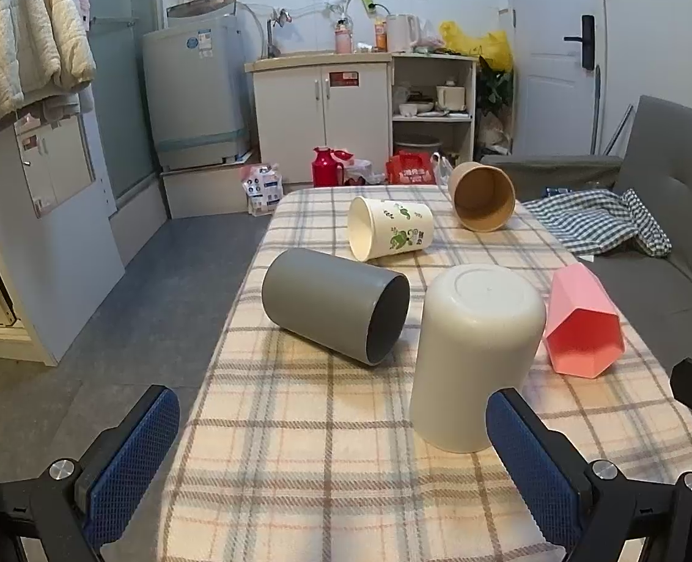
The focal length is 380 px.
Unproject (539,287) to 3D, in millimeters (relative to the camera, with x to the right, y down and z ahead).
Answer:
(208, 7, 366)

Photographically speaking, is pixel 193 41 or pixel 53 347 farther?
pixel 193 41

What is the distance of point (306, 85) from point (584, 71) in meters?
1.37

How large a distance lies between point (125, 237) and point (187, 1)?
5.025ft

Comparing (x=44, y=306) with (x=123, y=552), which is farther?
(x=44, y=306)

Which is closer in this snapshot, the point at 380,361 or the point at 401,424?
the point at 401,424

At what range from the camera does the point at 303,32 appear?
1902 mm

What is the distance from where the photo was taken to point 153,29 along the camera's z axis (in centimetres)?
162.8

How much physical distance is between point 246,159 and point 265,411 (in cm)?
188.4

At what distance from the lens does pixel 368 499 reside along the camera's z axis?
18.9 cm

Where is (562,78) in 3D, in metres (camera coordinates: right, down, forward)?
(1.054, -0.972, 1.399)

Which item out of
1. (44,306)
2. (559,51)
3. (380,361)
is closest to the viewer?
(380,361)

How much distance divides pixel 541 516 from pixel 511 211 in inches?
18.22

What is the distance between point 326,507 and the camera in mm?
185

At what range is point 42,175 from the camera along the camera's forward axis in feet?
2.96

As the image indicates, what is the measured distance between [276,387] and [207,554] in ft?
0.44

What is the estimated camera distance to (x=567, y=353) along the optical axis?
10.34 inches

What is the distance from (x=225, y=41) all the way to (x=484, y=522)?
2032 mm

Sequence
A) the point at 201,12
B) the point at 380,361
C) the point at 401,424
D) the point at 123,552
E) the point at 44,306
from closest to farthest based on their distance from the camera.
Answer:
the point at 401,424
the point at 380,361
the point at 123,552
the point at 44,306
the point at 201,12

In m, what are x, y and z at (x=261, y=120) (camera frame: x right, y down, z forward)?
(-0.441, -0.853, 1.836)

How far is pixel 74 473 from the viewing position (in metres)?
0.06

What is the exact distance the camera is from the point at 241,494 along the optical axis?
19.0 centimetres

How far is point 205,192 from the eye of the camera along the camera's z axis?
1930 millimetres
